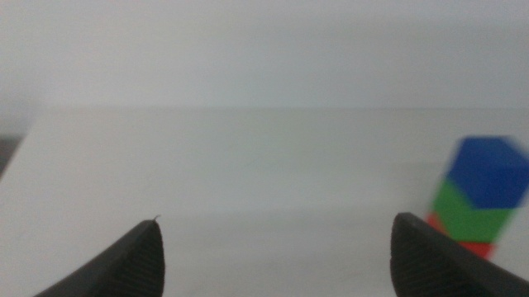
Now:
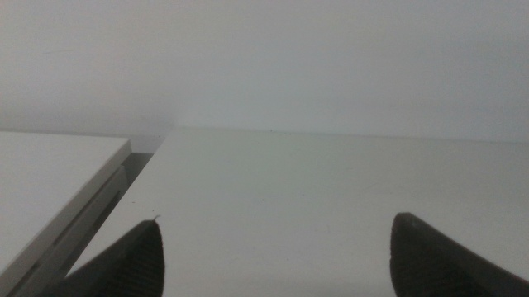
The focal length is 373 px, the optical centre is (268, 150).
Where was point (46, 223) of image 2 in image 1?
out of view
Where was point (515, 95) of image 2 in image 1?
[381, 68]
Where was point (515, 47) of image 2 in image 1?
[381, 25]
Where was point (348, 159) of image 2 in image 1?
[235, 136]
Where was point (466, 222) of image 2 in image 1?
[333, 193]
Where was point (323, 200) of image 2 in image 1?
[209, 183]
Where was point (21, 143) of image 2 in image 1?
out of view
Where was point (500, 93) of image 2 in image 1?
[369, 67]
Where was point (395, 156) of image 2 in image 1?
[279, 130]
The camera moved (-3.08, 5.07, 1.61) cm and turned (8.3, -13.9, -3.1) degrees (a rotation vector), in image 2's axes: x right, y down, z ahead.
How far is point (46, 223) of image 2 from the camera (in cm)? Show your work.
Match in image 1: out of view, so can't triangulate
Depth ≈ 40.0 cm
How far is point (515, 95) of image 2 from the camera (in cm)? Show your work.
Match in image 1: (381, 68)
Lens distortion: small
Corrected for the turn = (381, 68) rotated by (-8.3, 13.9, 3.1) degrees = (490, 127)
Shift in y = 127 − 95 = 32 px
Pixels from centre = 127 − 150 = -23 px
Depth = (focal length × move down − pixels from centre × move ahead) / shift = (373 × 5.07 − (-23) × 1.61) / 32 = (1891.11 − (-37.03)) / 32 = 1928.14 / 32 = 60.3 cm
